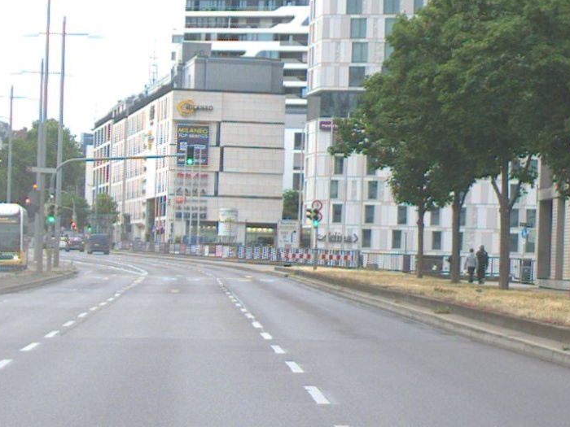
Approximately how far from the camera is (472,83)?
7898 centimetres

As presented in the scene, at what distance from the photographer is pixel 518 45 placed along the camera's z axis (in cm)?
6378

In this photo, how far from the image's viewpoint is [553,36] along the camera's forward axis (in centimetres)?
6398

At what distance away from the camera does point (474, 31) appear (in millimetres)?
78897
